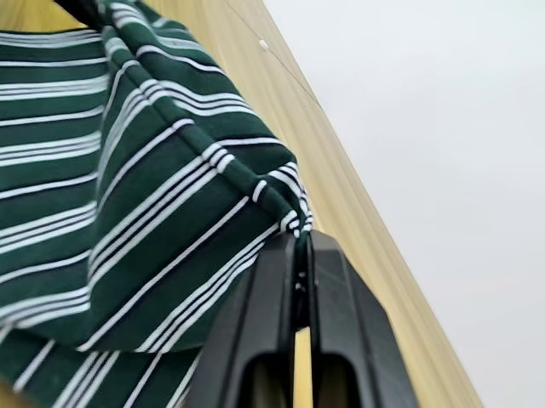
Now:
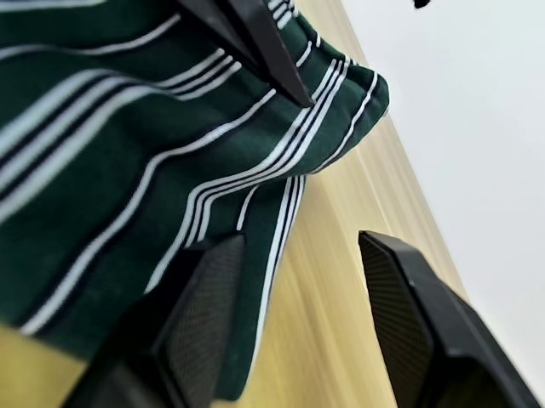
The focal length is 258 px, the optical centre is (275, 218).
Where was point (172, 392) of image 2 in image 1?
on the gripper
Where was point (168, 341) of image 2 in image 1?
on the gripper
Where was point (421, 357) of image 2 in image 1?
on the gripper
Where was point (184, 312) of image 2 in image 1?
on the gripper
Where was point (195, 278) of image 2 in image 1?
on the gripper
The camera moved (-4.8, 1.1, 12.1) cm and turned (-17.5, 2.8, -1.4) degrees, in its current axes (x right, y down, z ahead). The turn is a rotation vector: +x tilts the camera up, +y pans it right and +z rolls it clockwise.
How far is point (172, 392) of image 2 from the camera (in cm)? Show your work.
Match in image 1: it moves with the camera, so can't triangulate
Depth ≈ 5.6 cm
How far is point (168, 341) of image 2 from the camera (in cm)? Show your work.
Match in image 1: it moves with the camera, so can't triangulate
Depth ≈ 5.3 cm
